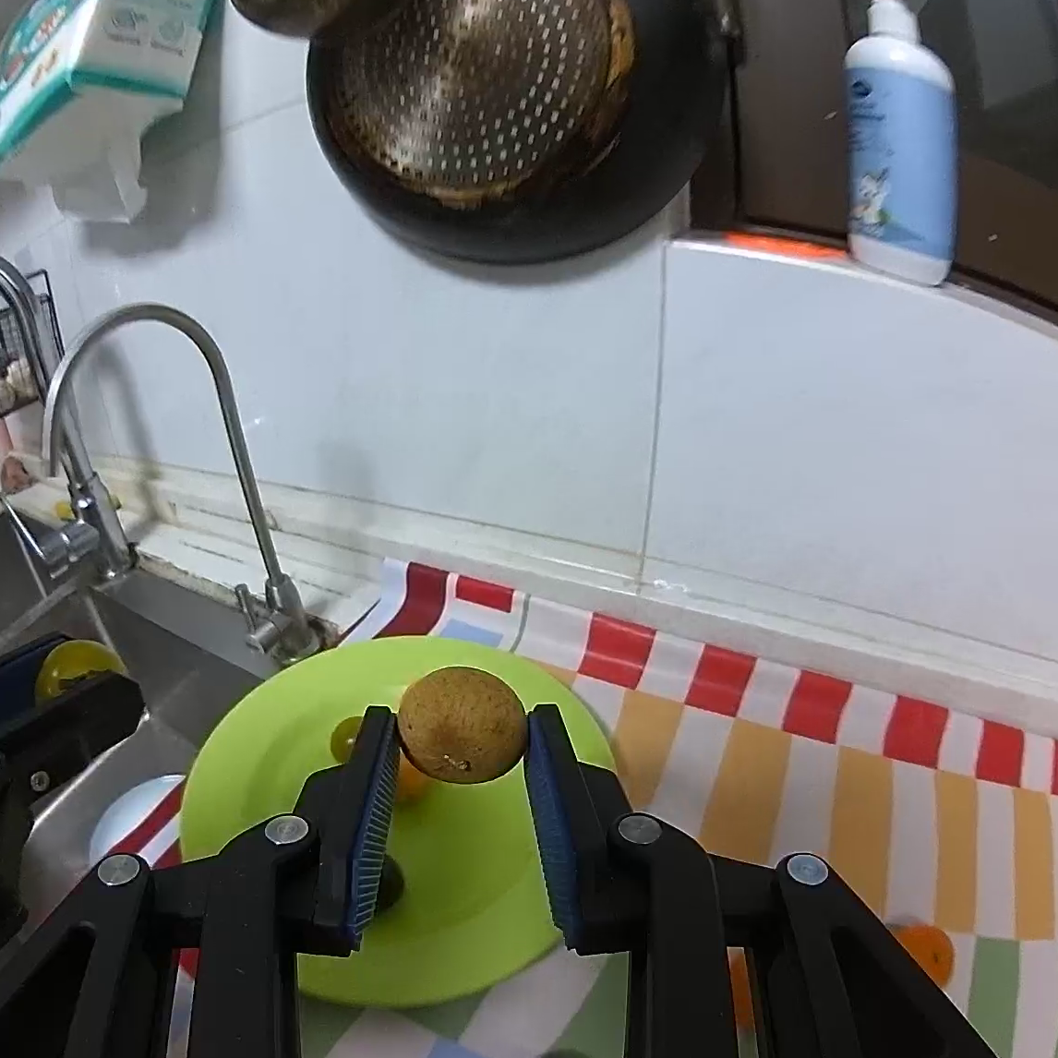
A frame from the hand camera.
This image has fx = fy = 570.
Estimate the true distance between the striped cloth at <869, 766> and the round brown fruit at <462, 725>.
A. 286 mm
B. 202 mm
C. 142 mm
A
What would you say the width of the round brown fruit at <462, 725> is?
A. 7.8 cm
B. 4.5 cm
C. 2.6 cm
C
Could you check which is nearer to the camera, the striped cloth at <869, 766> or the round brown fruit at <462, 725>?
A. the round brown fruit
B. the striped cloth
A
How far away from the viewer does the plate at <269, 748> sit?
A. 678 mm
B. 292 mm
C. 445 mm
B
